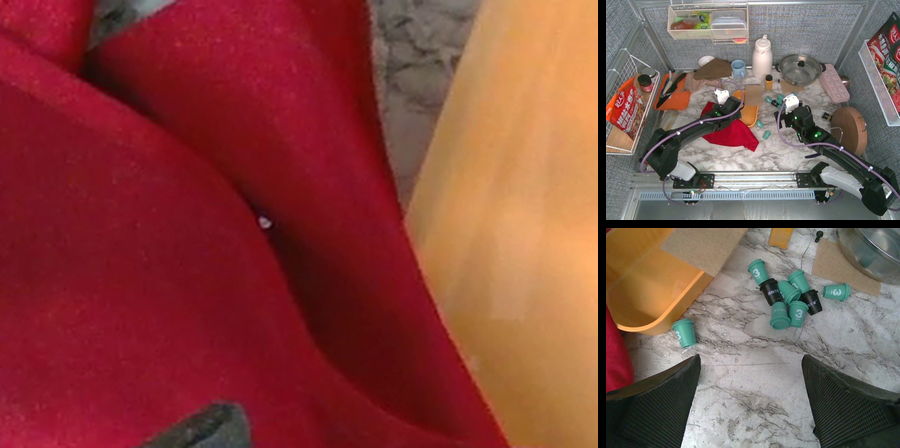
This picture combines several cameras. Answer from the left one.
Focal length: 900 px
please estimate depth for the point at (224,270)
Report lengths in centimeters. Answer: It's about 19.6 cm away.
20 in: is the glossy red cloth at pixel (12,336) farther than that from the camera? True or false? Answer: false
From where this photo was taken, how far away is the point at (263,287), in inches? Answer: Looks like 7.4 in.
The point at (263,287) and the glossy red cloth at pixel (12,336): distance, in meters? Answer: Estimated: 0.062 m.
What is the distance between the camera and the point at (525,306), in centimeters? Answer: I'd estimate 23.2 cm.
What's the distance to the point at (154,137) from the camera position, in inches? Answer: Roughly 8.3 in from the viewpoint.
